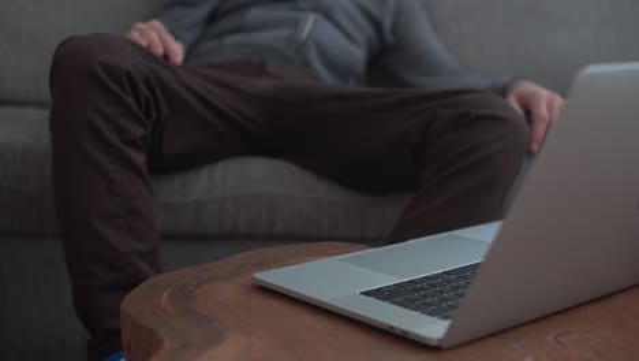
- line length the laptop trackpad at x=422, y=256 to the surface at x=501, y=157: 0.47 meters
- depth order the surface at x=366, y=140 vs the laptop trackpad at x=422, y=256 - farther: the surface at x=366, y=140
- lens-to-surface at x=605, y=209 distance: 1.34 meters
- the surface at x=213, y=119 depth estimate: 2.13 meters
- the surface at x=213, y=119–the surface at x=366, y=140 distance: 0.22 meters
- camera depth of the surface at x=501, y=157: 1.95 meters
